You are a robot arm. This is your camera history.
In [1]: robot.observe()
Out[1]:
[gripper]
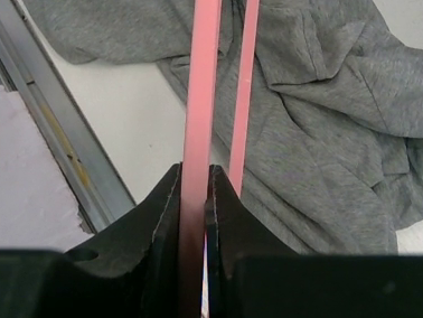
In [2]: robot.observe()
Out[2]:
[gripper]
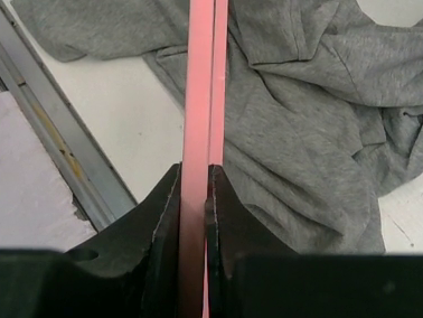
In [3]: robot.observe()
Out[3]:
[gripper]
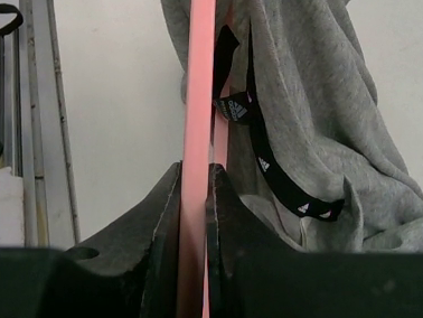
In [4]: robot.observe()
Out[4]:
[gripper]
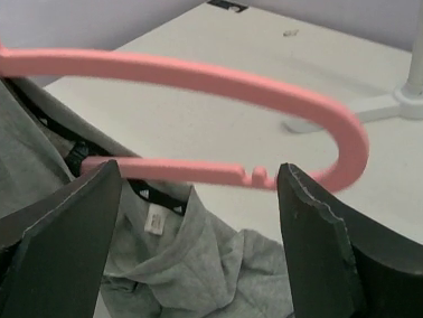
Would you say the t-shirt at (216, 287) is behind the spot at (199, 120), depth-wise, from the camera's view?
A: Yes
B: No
B
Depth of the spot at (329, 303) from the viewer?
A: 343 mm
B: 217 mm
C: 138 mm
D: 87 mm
D
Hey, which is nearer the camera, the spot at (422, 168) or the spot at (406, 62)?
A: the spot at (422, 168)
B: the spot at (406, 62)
A
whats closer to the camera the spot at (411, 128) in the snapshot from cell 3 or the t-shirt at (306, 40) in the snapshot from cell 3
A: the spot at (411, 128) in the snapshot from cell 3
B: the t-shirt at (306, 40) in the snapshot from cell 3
B
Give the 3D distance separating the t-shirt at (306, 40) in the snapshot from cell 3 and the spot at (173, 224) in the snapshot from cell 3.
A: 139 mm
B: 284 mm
A
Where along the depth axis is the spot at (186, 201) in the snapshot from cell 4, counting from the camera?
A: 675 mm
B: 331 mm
B
